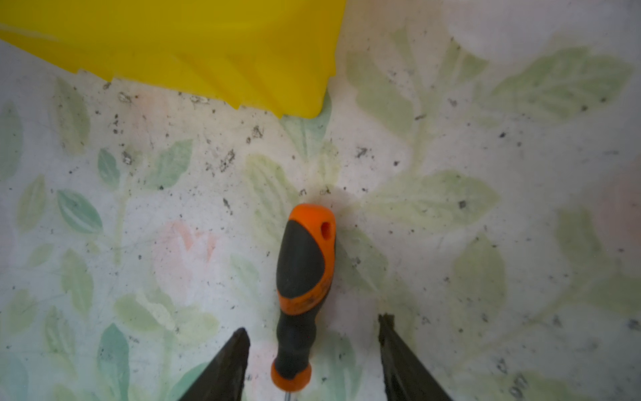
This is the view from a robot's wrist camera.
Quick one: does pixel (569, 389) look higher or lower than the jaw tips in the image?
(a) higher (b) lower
(b) lower
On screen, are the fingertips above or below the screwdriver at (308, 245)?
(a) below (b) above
(a) below
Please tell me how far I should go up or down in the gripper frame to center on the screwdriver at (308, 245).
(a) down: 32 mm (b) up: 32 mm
(b) up: 32 mm
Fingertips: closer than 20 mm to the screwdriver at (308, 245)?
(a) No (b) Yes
(a) No
